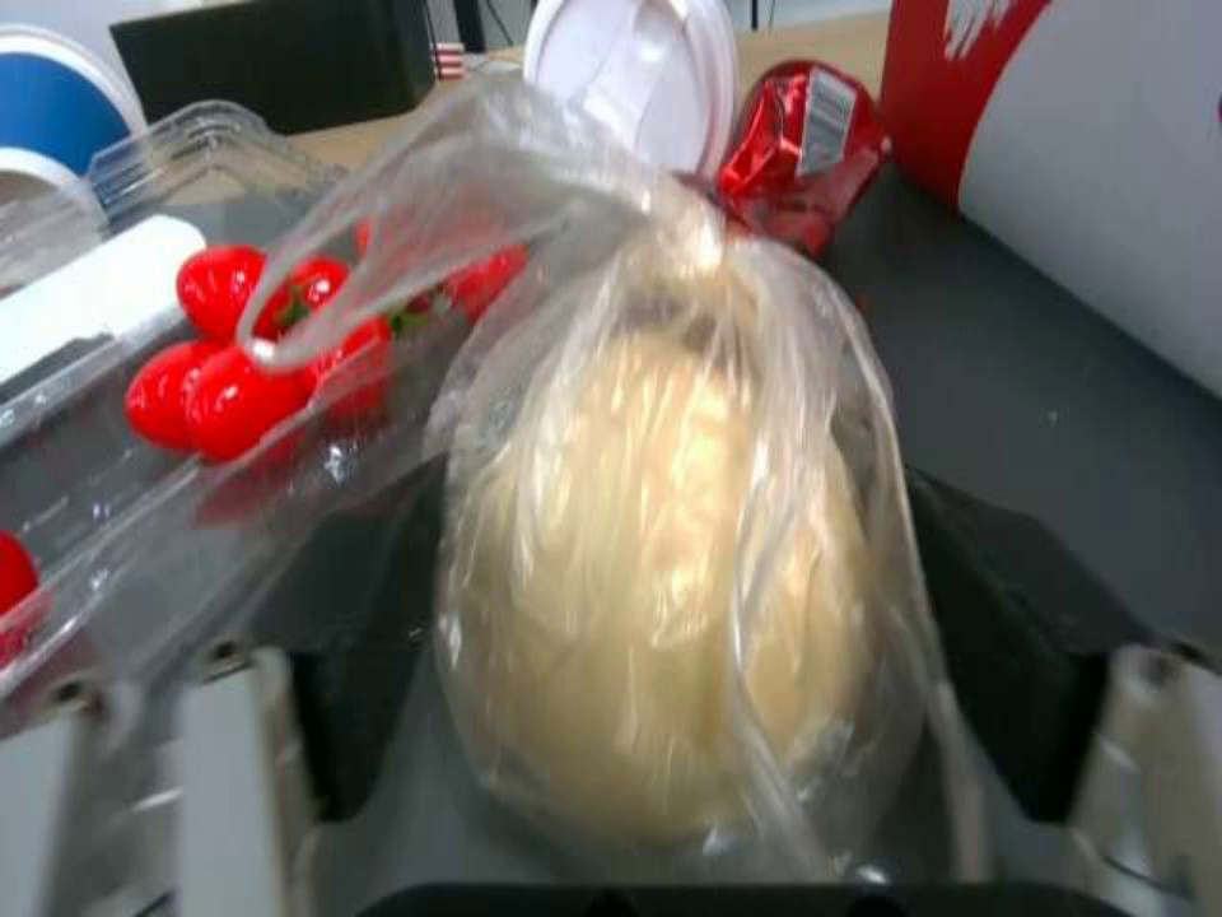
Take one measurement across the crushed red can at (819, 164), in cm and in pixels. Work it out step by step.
True size ~ 5.1 cm
Opposite edges: (739, 116), (864, 191)
Apparent size = sqrt((864 - 739)**2 + (191 - 116)**2) = 146 px
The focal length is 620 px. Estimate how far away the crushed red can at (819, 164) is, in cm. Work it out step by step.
Distance = focal length * true size / apparent size = 620 * 5.1 / 146 = 21.7 cm
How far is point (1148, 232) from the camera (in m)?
0.150
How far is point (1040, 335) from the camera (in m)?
0.189
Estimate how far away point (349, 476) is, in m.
0.184
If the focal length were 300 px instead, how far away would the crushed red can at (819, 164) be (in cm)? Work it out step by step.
Distance = focal length * true size / apparent size = 300 * 5.1 / 146 = 10.5 cm
